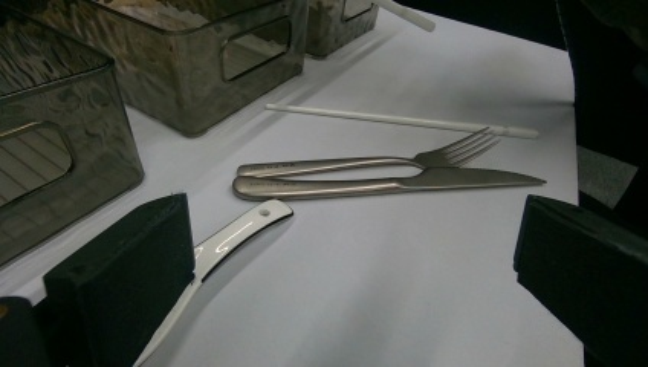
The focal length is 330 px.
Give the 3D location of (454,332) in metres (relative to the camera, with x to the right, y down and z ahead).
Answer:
(0.066, 0.075, 0.166)

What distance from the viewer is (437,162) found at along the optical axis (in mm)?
259

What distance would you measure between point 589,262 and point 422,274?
0.12 metres

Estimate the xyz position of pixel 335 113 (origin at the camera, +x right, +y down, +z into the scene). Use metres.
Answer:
(0.010, -0.061, 0.291)

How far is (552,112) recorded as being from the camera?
0.35 meters

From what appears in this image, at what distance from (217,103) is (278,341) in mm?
172

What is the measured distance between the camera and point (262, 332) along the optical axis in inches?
6.07

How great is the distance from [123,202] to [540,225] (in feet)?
0.68

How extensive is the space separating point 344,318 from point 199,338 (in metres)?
0.07

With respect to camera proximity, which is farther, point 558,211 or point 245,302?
point 245,302

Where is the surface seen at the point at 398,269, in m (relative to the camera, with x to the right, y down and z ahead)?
(0.042, 0.049, 0.188)

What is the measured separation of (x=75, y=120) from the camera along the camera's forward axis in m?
0.15

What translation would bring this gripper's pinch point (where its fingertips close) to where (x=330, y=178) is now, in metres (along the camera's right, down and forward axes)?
(-0.005, -0.011, 0.120)

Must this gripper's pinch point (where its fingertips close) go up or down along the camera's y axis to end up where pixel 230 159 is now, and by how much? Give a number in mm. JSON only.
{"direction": "up", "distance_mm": 24}

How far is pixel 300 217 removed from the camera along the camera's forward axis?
20.5 cm

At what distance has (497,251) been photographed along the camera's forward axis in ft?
0.68

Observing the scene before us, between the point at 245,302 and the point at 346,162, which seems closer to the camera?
the point at 245,302

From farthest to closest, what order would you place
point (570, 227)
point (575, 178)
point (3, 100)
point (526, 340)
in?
point (575, 178), point (526, 340), point (3, 100), point (570, 227)

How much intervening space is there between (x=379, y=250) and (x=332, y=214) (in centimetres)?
3.7

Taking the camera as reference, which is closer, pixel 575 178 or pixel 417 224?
pixel 417 224

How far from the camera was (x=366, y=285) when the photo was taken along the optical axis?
0.18m

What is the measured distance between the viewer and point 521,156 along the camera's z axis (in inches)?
11.12

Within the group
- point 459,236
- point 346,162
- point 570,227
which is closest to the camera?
point 570,227

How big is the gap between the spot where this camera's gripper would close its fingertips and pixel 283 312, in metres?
0.08

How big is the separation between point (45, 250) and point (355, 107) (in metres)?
0.24

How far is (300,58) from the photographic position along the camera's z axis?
1.042ft

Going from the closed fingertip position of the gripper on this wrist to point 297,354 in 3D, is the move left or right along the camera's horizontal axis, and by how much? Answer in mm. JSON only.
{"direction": "left", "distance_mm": 22}
